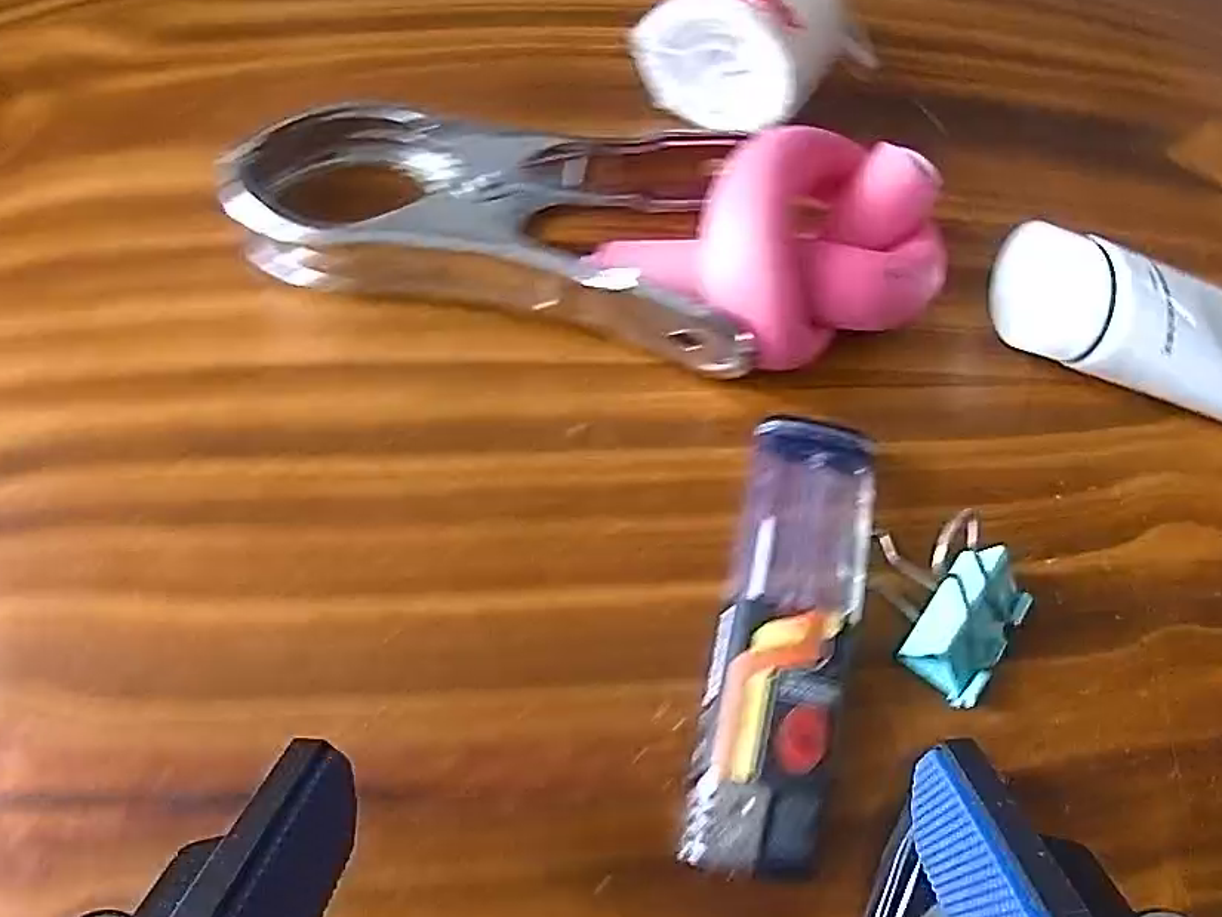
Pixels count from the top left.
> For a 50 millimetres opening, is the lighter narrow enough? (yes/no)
yes
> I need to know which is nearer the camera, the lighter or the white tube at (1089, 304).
the lighter
